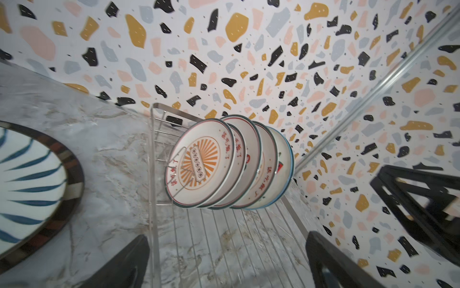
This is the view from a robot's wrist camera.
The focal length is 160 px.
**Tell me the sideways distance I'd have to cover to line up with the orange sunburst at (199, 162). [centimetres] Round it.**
Roughly 5 centimetres left.

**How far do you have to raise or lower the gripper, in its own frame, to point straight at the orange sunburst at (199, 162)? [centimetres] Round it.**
It's 8 centimetres down in the gripper's frame.

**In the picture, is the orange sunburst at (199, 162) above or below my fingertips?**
The orange sunburst at (199, 162) appears above the fingertips in the picture.

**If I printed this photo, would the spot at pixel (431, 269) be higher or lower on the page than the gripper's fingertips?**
The spot at pixel (431, 269) is lower in the photo.

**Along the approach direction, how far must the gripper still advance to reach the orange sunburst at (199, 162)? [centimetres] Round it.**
It's 23 centimetres.

